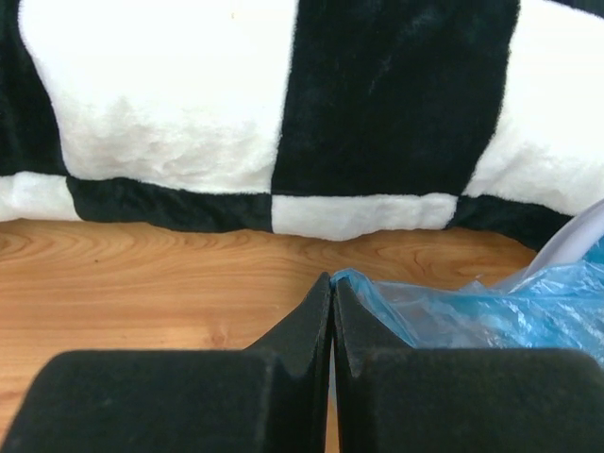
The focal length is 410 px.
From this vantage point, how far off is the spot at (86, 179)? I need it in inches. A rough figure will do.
It's 12 inches away.
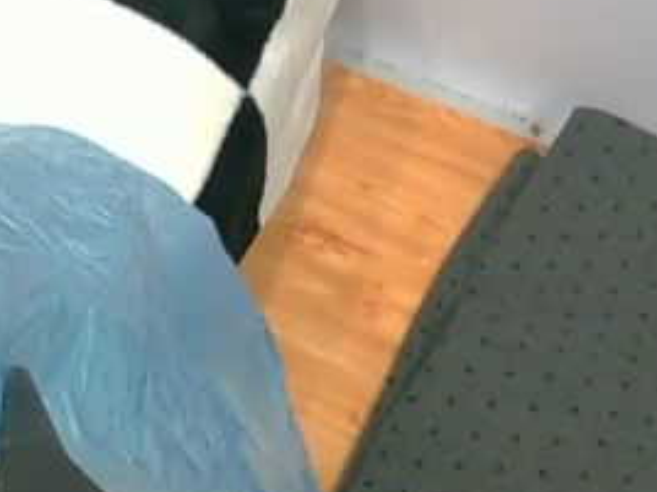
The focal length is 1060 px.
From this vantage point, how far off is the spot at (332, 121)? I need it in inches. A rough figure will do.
It's 31 inches away.
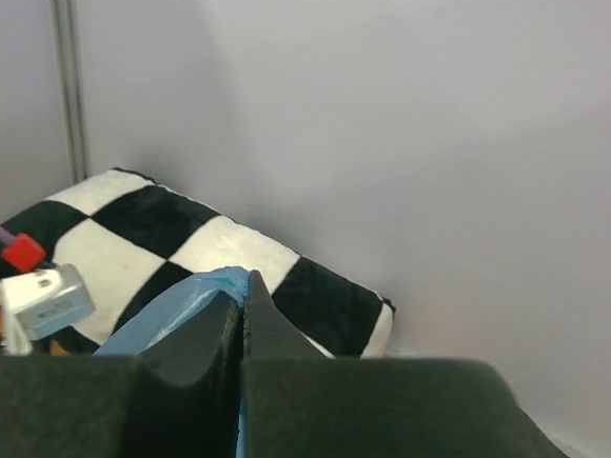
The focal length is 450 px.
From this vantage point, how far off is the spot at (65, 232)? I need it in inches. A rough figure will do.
It's 25 inches away.
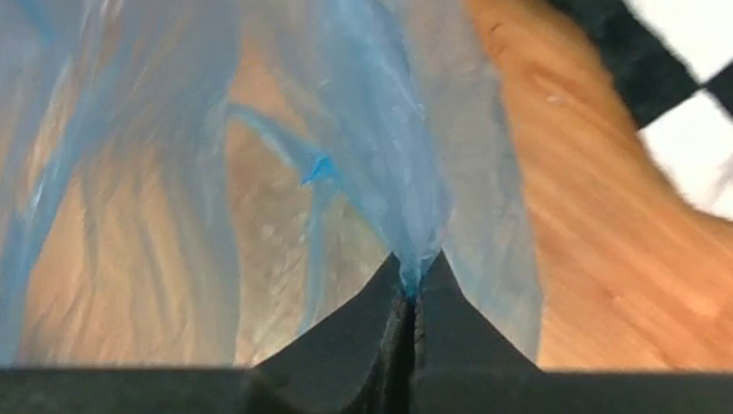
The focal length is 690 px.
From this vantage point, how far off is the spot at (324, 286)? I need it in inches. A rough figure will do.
It's 25 inches away.
